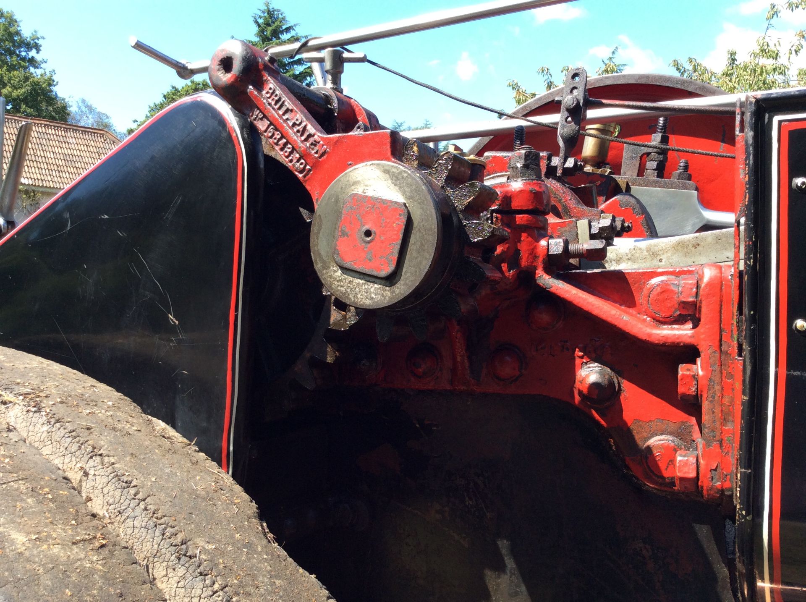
**Of the two, the round metal hub cap and point (x=147, y=328), which is closest to the camera? Tell me briefly.**
The round metal hub cap sits closer.

**Any idea how far point (x=147, y=328) is from the round metal hub cap near (x=384, y=237) (mm)? Tell me briefly.**
Roughly 304 millimetres in a straight line.

**Please determine how far apart point (x=238, y=165) and point (x=682, y=475) are. (Unit: mm) Tell me briefly.**
That's roughly 512 millimetres.

**How far does the camera sit from point (x=564, y=327) (mm)? Tell me briefly.**
Depth: 1085 millimetres.

**i need the depth for point (x=682, y=475)
(Unit: mm) Tell me briefly.**
Estimated at 996 millimetres.

**How far away does point (x=238, y=165) sit from the point where this was shot (mm)? Tell me briefly.**
Around 1075 millimetres.

